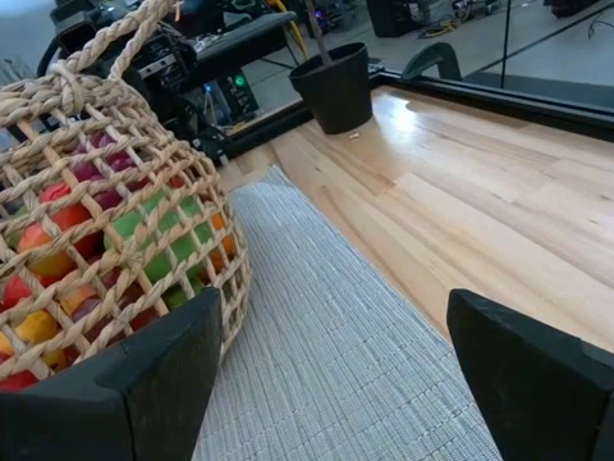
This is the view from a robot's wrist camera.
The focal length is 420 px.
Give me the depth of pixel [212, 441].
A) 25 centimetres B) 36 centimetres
A)
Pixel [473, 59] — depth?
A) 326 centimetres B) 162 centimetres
A)
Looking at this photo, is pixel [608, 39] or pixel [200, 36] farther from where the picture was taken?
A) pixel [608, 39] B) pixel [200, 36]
A)
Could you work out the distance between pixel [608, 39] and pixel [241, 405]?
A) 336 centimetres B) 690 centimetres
A)
